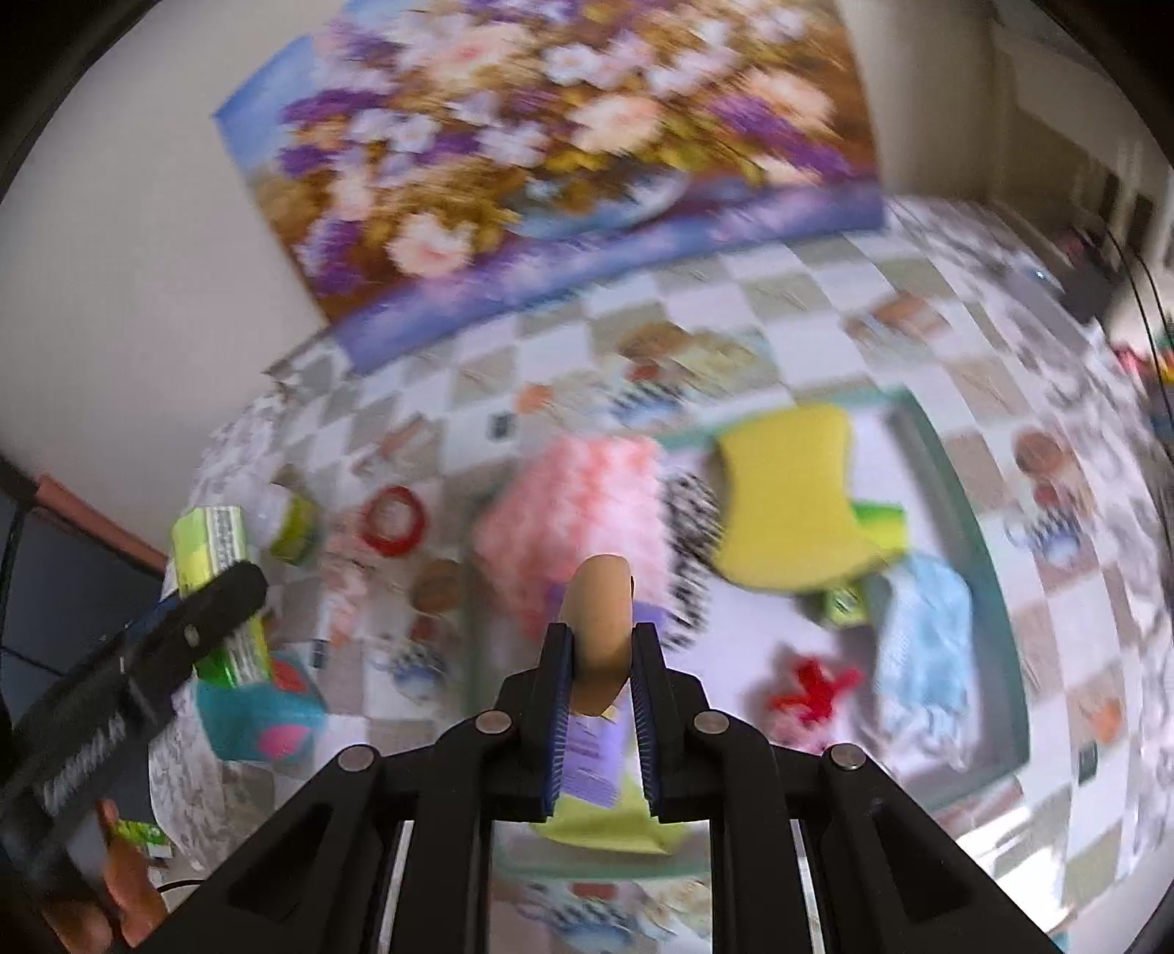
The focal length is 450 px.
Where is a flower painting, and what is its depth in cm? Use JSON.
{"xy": [450, 164], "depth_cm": 29.4}
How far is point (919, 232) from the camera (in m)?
0.305
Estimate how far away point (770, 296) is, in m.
0.320
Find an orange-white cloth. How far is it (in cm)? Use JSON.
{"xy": [585, 498], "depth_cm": 20.4}
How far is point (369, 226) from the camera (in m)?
0.330
